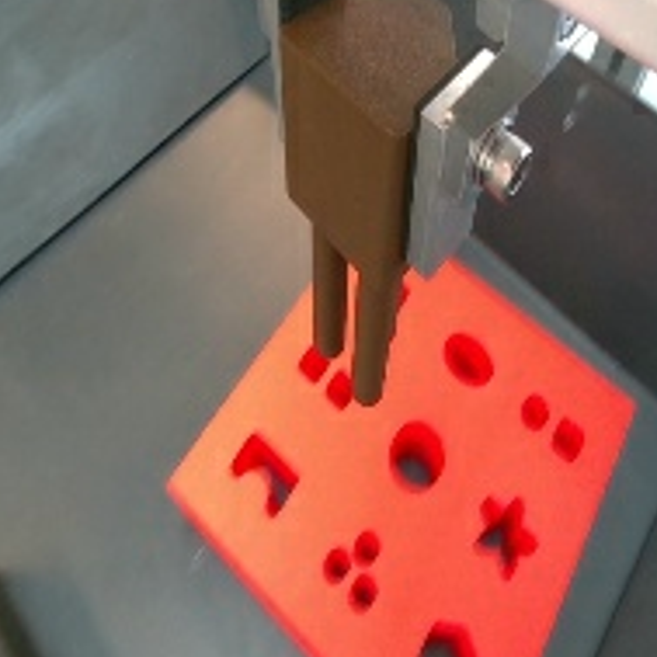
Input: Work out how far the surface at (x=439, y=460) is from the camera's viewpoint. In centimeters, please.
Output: Roughly 37.8 centimeters
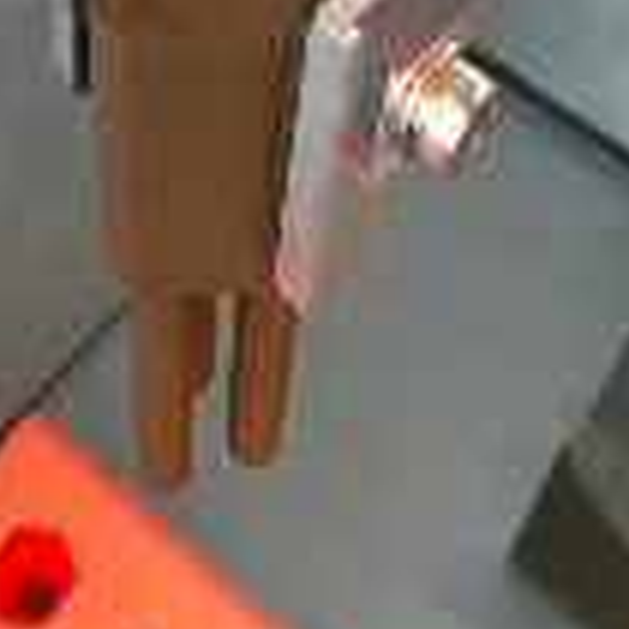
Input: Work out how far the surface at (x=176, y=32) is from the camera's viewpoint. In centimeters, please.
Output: Roughly 11.5 centimeters
